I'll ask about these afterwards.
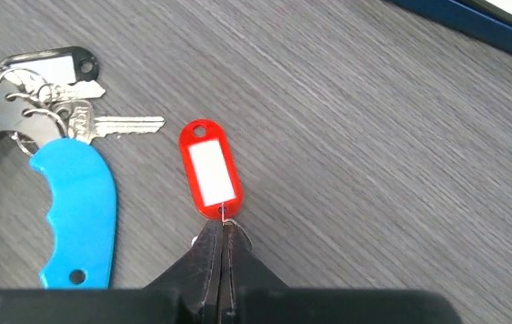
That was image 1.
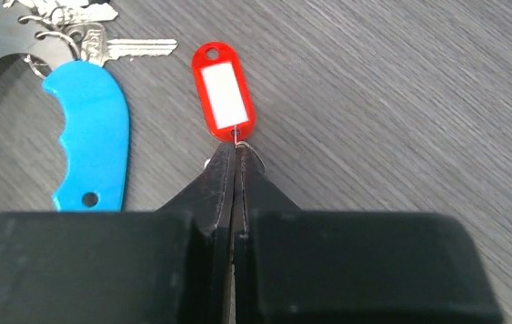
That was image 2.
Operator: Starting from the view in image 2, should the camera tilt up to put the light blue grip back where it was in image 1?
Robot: Yes.
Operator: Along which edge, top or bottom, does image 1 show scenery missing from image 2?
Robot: Top.
